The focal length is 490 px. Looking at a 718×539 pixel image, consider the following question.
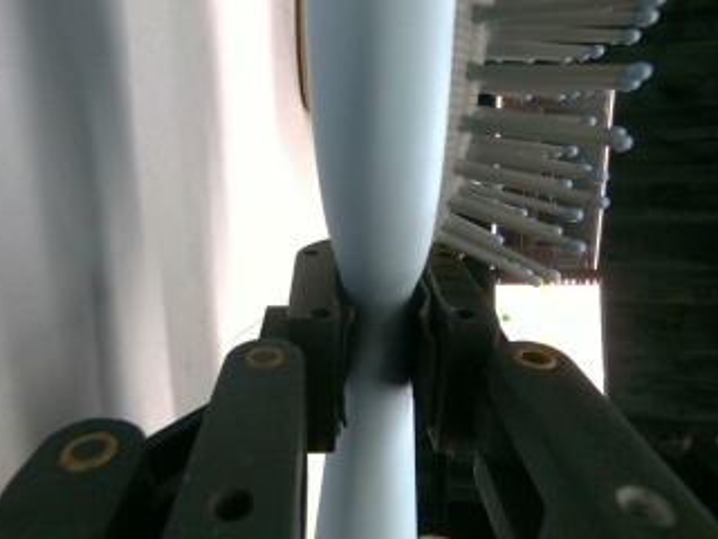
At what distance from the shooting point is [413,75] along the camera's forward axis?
0.068m

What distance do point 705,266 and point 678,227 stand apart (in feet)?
0.710

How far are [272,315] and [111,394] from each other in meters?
0.040

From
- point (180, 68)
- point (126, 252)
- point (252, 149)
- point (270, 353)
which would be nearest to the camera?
point (270, 353)

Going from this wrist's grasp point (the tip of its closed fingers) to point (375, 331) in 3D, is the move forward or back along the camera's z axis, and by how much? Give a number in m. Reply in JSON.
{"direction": "back", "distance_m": 0.023}

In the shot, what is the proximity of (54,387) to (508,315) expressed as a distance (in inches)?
67.32

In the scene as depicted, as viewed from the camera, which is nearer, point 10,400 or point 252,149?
point 10,400

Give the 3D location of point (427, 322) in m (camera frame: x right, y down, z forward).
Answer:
(0.012, 0.009, 0.087)

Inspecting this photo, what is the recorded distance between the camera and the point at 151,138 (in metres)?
0.111

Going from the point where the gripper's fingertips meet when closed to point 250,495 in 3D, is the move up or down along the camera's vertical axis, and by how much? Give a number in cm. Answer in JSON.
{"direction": "down", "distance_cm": 1.6}

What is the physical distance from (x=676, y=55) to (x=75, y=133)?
2672 mm

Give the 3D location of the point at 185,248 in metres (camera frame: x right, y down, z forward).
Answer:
(-0.046, -0.006, 0.126)

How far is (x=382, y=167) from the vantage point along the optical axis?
2.88 inches

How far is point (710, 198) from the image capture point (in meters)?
2.239

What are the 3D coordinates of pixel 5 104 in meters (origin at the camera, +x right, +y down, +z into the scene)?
(-0.055, -0.026, 0.073)

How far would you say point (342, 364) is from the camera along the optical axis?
3.37 inches

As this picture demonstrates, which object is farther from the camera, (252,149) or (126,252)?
(252,149)

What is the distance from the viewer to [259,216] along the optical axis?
17.5 centimetres

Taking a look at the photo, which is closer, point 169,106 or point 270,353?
point 270,353

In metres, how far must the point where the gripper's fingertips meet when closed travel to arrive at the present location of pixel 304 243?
0.121

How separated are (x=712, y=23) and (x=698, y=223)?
2.774 ft

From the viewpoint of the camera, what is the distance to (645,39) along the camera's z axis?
7.099ft

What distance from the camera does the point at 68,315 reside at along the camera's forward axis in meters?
0.087

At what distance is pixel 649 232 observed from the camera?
89.82 inches

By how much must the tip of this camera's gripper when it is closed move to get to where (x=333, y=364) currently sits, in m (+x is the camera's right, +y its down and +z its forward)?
(-0.007, 0.009, -0.035)

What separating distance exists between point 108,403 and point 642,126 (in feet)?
8.439

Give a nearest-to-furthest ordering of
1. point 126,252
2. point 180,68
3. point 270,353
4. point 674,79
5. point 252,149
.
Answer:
point 270,353 < point 126,252 < point 180,68 < point 252,149 < point 674,79
